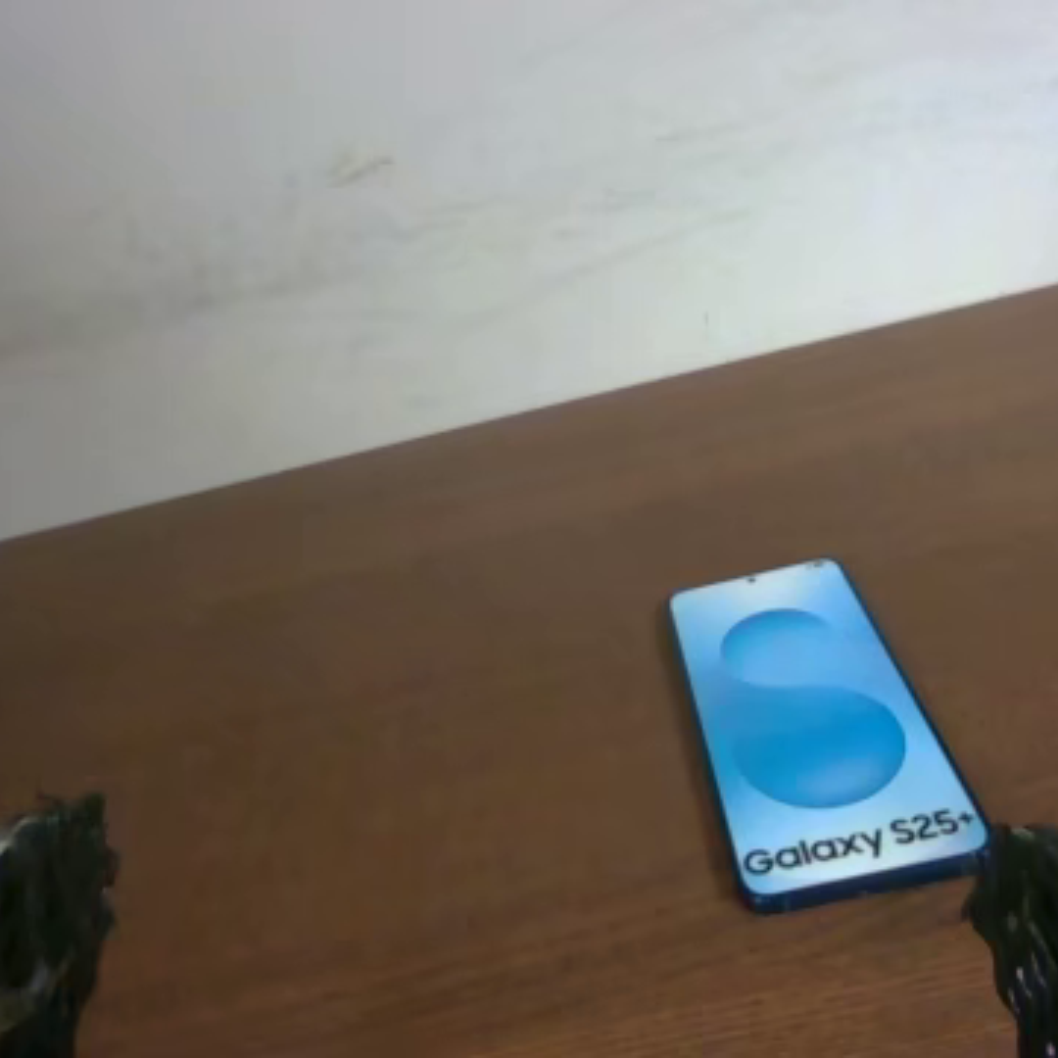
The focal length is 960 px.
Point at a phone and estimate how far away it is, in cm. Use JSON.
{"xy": [844, 797], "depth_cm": 30.0}
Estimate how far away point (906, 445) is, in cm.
48.9
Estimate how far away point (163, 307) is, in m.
0.58
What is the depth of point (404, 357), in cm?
60.6
